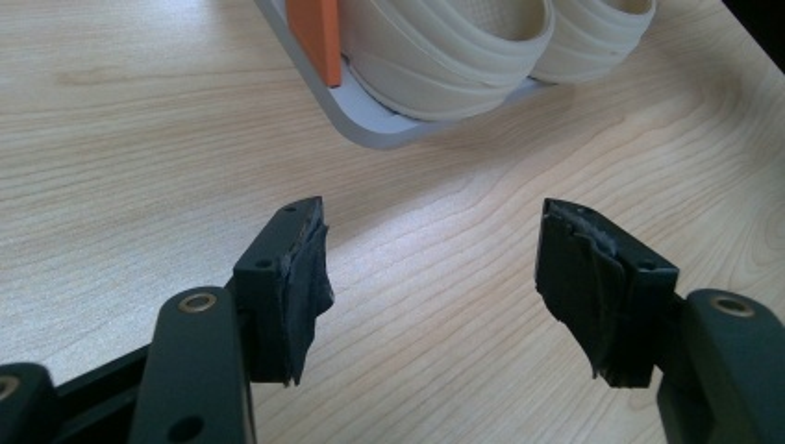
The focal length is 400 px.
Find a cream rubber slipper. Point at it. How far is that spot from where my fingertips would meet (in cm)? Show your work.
Where the fingertips would meet: at (428, 229), depth ≈ 11.2 cm
Cream rubber slipper: at (443, 54), depth ≈ 15.6 cm
Forward = object depth - fingertip depth = 15.6 - 11.2 = 4.4 cm
Right of the fingertips ≈ 1.0 cm
Down from the fingertips ≈ -6.7 cm
Total distance = sqrt(forward^2 + right^2 + down^2) = sqrt(4.4^2 + 1.0^2 + (-6.7)^2) = 8.1 cm
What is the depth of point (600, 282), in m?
0.08
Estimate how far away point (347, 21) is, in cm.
17.2
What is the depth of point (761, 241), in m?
0.29
